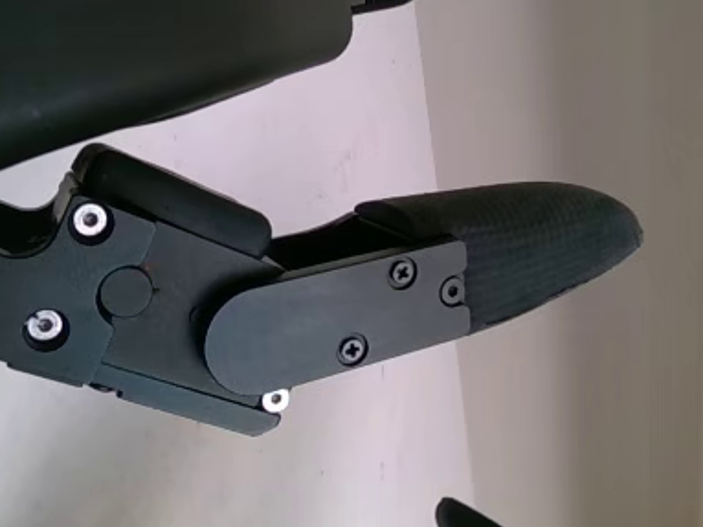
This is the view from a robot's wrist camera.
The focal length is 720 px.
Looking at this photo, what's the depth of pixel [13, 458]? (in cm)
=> about 19.9 centimeters
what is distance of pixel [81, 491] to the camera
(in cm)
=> about 22.3 centimeters
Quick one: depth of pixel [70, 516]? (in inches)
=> about 8.6 inches
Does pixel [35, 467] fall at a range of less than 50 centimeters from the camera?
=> yes
